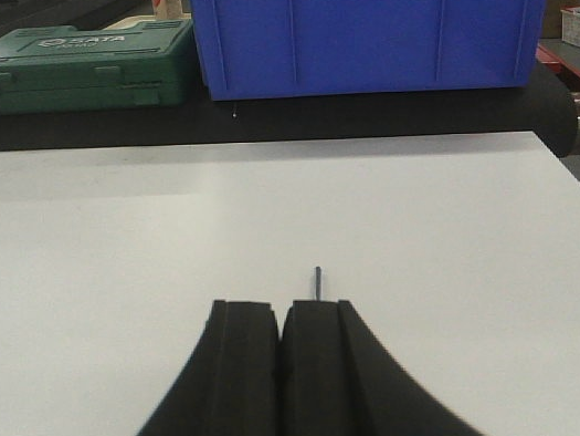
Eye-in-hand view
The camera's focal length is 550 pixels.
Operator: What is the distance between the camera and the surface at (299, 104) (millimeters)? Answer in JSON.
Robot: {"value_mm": 768}
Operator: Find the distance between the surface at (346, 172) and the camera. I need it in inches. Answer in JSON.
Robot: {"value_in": 25.6}
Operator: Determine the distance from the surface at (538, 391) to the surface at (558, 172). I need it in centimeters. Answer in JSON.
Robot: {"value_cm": 32.7}
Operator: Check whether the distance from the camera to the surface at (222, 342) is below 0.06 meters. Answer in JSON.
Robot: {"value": false}
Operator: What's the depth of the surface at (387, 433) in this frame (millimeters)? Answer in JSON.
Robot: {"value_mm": 73}
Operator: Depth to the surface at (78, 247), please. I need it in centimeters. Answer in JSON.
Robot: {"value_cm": 54.4}
